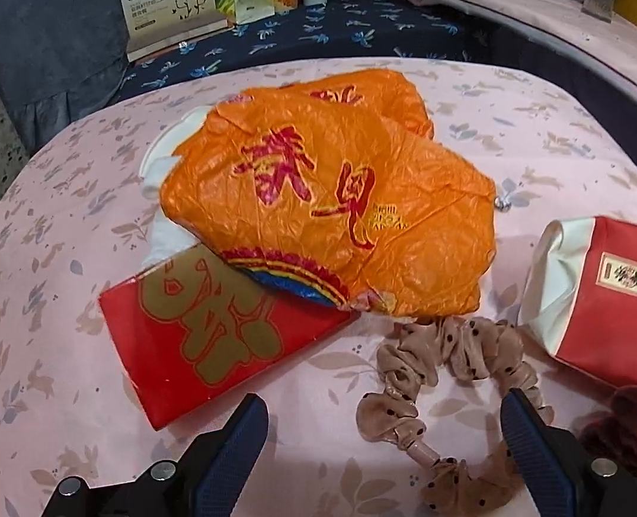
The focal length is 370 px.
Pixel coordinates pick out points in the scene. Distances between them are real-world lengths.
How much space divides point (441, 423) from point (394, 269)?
2.44 inches

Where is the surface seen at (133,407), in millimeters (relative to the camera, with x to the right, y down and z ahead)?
(-86, 63, 139)

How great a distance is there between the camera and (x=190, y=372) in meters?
0.121

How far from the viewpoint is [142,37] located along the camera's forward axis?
24.08 inches

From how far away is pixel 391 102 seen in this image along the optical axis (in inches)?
7.19

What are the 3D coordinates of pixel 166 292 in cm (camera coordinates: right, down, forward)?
(-5.6, 1.1, 12.4)

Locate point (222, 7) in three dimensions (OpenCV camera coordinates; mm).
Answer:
(-253, -593, 694)

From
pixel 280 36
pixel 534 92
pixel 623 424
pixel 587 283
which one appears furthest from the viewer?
pixel 280 36

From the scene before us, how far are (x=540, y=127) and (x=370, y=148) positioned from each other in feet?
0.634

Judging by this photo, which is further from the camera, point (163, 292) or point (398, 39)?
point (398, 39)

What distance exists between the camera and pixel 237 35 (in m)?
0.598

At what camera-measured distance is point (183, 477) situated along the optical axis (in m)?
0.070

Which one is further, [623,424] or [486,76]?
[486,76]

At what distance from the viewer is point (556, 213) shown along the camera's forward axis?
18.4cm

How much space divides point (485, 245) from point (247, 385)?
0.372ft

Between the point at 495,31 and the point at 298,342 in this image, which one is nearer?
the point at 298,342

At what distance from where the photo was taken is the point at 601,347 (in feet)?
0.345

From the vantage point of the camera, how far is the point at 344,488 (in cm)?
11.0

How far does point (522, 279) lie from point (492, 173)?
0.277 feet

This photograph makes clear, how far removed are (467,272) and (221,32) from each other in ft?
2.355

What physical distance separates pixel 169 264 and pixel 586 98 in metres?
0.692

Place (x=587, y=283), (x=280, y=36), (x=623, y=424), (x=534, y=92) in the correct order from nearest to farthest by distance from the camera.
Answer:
(x=623, y=424) → (x=587, y=283) → (x=534, y=92) → (x=280, y=36)

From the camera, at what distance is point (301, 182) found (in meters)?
0.131
